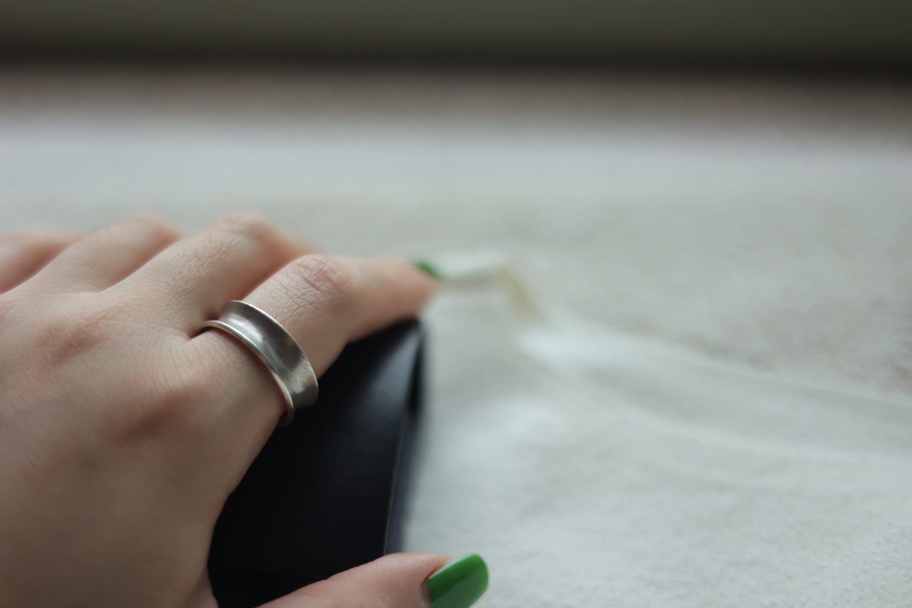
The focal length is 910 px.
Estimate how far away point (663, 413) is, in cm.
17.9
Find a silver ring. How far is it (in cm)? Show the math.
Position in the image: (271, 352)
Edge pixels: (229, 302), (313, 403)
Size in pixels = √((313 − 229)² + (403 − 302)²) = 131 px
Physical size ≈ 2.1 cm
Distance = focal length × physical size / size in pixels = 910 × 2.1 / 131 = 14.6 cm
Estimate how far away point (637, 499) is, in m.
0.16
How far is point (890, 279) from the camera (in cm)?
20.3
